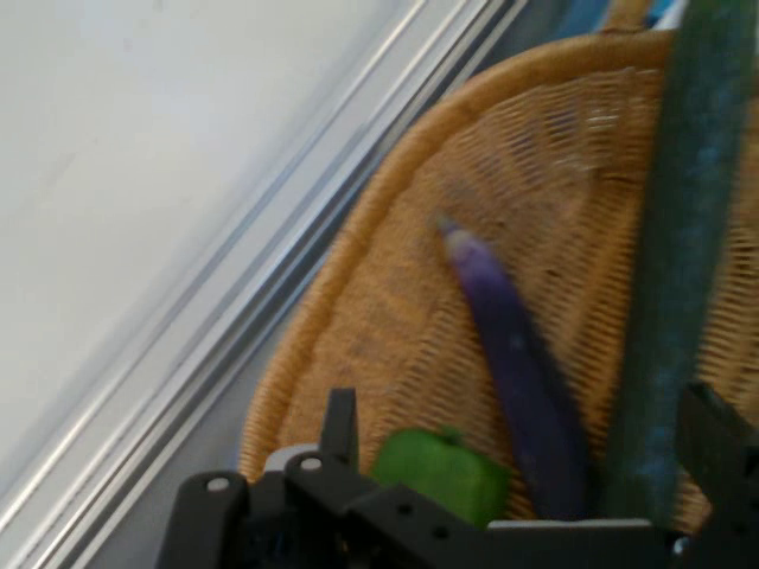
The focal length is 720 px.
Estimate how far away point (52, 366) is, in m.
0.507
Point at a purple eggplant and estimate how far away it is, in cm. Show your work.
Position in the image: (549, 441)
Endpoints: (491, 375), (549, 356)
Apparent span = sqrt((549 - 491)^2 + (375 - 356)^2) = 61 px
Actual span ≈ 3.2 cm
Depth = focal length * actual span / apparent span = 720 * 3.2 / 61 = 37.8 cm
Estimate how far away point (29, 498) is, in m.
0.503
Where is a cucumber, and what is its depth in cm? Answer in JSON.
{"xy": [707, 88], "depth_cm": 31.5}
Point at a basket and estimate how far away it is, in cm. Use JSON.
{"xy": [534, 154], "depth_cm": 42.4}
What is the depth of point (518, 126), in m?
0.417
